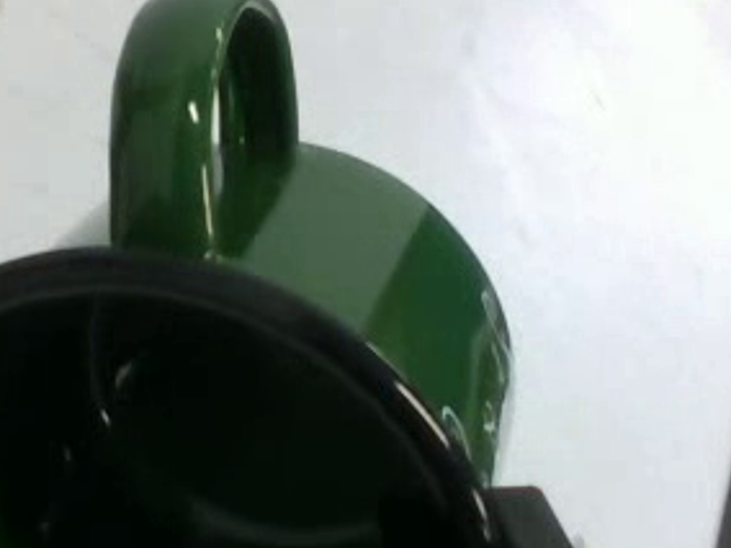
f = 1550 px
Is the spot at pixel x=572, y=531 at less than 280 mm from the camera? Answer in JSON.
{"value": false}

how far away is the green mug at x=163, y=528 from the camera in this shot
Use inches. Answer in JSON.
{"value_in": 9.3}

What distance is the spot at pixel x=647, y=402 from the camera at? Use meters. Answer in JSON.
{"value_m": 0.466}

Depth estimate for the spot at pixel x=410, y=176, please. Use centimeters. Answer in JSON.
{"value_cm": 45.9}

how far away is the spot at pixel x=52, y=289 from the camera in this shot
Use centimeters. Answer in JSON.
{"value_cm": 17.7}

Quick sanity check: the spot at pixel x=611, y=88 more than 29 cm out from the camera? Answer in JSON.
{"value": true}

